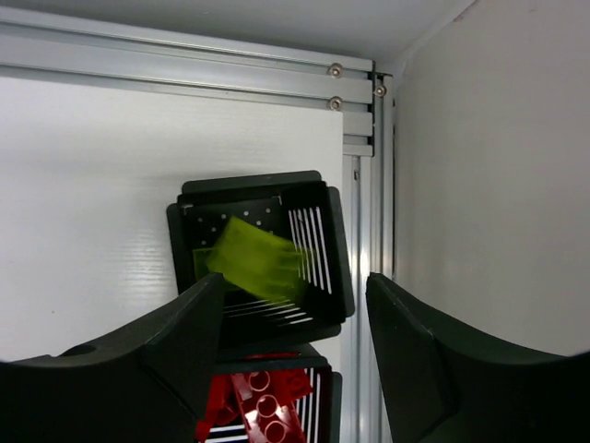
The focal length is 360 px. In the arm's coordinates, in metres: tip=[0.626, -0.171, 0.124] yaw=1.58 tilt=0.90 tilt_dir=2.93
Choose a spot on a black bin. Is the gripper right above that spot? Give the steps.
Black bin: pixel (250, 185)
Going straight down, the gripper lands at: (248, 257)
Error right in the picture: about -0.015 m
Error up in the picture: about 0.041 m
Picture right, in the arm's axes = (cos(yaw), sin(yaw)) = (cos(1.58), sin(1.58)) = (-0.009, 1.000)
Picture up, in the arm's axes = (-sin(yaw), cos(yaw)) = (-1.000, -0.009)
Move = error right * picture right + error up * picture up = -0.015 * (-0.009, 1.000) + 0.041 * (-1.000, -0.009) = (-0.041, -0.015) m
New position = tip + move = (0.626, -0.171) + (-0.041, -0.015) = (0.585, -0.186) m
Distance to move = sqrt((-0.041)^2 + (-0.015)^2) = 0.044 m
Lined up (within 0.02 m)? 0.044 >= 0.02, so no
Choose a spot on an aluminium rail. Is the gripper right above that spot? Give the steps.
Aluminium rail: pixel (184, 64)
Going straight down, the gripper lands at: (248, 257)
Error right in the picture: about -0.048 m
Error up in the picture: about 0.145 m
Picture right, in the arm's axes = (cos(yaw), sin(yaw)) = (cos(1.58), sin(1.58)) = (-0.009, 1.000)
Picture up, in the arm's axes = (-sin(yaw), cos(yaw)) = (-1.000, -0.009)
Move = error right * picture right + error up * picture up = -0.048 * (-0.009, 1.000) + 0.145 * (-1.000, -0.009) = (-0.145, -0.049) m
New position = tip + move = (0.626, -0.171) + (-0.145, -0.049) = (0.481, -0.220) m
Distance to move = sqrt((-0.145)^2 + (-0.049)^2) = 0.153 m
Lined up (within 0.02 m)? 0.153 >= 0.02, so no
